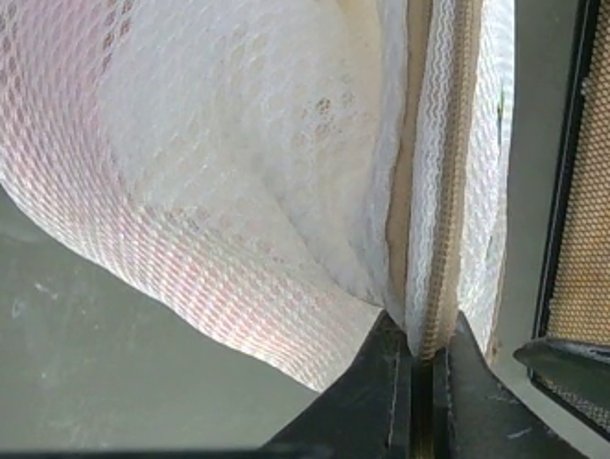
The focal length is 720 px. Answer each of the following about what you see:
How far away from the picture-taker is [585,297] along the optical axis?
1.543ft

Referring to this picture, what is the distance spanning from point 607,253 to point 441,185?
1.283ft

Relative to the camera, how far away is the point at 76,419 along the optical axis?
31.0 cm

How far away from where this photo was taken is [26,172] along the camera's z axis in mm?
199

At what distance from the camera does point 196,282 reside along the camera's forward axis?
182 mm

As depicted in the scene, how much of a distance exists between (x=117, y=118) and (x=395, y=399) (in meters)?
0.107

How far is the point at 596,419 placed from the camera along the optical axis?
0.447 meters

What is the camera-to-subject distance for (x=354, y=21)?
14.3cm

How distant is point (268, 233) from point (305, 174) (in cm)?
2.0

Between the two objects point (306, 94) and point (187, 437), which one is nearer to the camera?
point (306, 94)

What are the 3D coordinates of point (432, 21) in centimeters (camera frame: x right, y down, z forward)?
(2.1, -3.4, 11.6)

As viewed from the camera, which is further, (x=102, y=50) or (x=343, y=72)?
(x=102, y=50)

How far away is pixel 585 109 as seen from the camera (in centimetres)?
39.3

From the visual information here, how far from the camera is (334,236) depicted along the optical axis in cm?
14.4

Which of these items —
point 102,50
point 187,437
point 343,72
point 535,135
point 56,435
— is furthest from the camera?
point 535,135

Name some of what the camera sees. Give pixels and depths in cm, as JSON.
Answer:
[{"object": "laundry bag", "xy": [174, 87], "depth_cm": 16.7}]

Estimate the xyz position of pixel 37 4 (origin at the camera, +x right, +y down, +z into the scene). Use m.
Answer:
(-0.062, -0.053, 0.181)

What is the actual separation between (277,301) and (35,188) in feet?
0.248
